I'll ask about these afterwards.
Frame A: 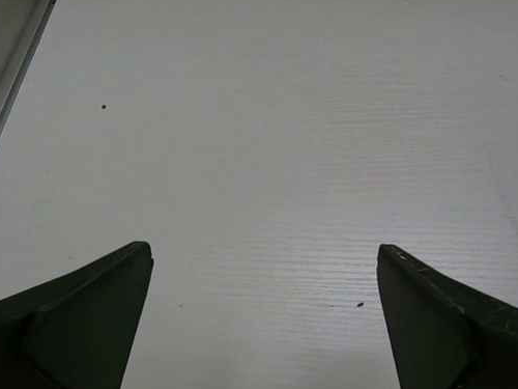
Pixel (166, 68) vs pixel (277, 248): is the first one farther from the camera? Yes.
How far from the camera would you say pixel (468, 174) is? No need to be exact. ~25 cm.
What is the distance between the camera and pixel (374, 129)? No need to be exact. ~28 cm.
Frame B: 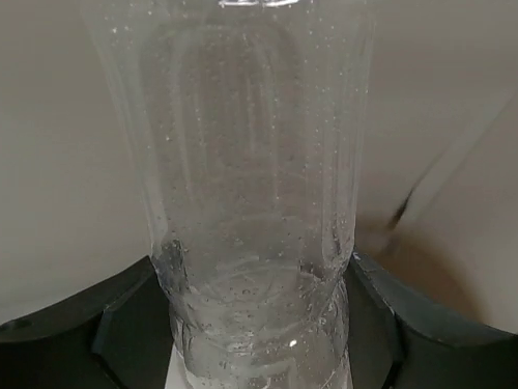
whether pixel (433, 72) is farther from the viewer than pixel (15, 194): Yes.
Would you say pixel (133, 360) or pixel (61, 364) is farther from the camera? Pixel (133, 360).
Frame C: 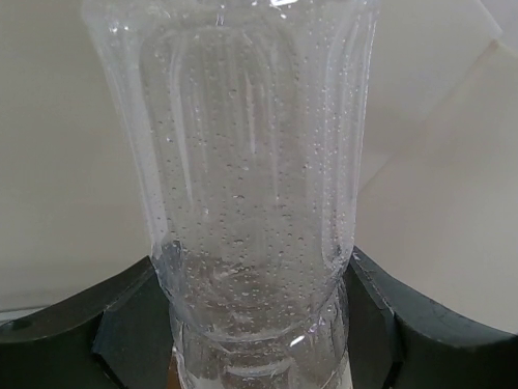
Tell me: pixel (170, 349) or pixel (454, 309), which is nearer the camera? Pixel (170, 349).
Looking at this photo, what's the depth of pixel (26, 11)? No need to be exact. ~27 cm.
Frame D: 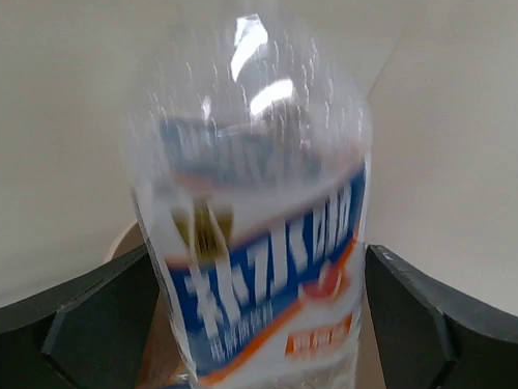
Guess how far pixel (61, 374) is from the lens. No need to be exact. ~8 cm.
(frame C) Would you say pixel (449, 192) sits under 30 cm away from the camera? No.
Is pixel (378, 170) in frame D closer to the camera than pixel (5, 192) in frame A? No.
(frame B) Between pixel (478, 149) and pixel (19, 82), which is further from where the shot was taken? Pixel (478, 149).
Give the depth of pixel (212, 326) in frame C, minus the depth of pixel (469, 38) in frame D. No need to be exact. -36 cm.
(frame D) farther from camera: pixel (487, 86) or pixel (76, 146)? Pixel (487, 86).
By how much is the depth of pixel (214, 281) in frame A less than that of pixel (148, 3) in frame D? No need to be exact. 7 cm.
